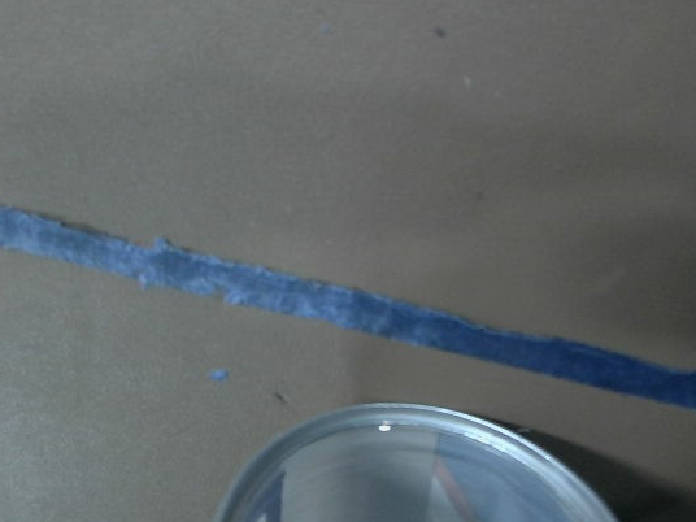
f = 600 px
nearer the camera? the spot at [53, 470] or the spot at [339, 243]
spot at [339, 243]
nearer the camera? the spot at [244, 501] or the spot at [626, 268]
spot at [626, 268]
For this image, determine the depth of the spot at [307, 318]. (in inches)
5
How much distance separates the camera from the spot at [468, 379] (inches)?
5
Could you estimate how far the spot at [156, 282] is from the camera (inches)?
5
